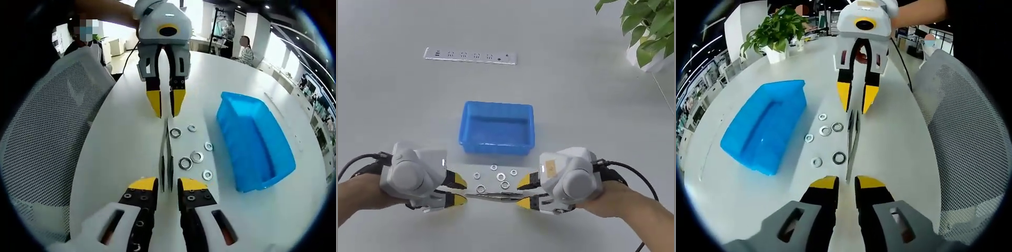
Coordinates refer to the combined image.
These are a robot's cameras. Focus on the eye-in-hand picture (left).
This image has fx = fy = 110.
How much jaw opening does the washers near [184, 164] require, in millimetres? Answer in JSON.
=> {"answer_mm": 20}
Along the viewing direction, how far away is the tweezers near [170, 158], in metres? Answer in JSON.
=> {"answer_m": 0.151}
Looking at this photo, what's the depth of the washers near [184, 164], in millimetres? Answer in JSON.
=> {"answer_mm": 147}
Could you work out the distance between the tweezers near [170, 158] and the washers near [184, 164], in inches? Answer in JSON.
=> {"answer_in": 0.9}
